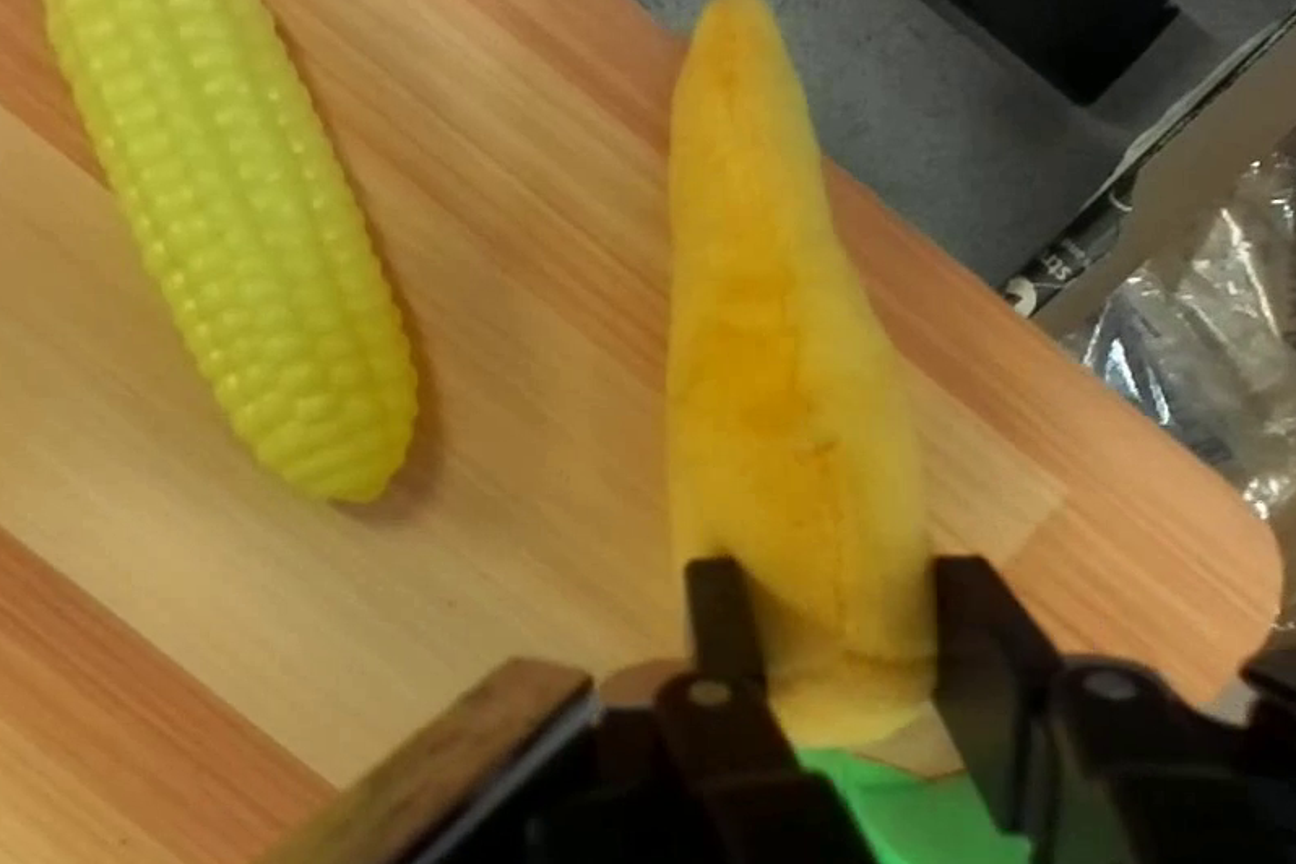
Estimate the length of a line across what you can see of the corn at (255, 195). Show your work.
Real size: about 3.1 cm
Opposite edges: (140, 246), (336, 160)
Apparent size = sqrt((336 - 140)^2 + (246 - 160)^2) = 214 px
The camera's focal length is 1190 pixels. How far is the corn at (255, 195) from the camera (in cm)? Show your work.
Depth = focal length * real size / apparent size = 1190 * 3.1 / 214 = 17.2 cm
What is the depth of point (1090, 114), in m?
0.72
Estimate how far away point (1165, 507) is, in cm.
19.2
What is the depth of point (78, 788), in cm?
21.8
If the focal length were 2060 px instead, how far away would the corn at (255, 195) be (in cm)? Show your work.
Depth = focal length * real size / apparent size = 2060 * 3.1 / 214 = 29.8 cm
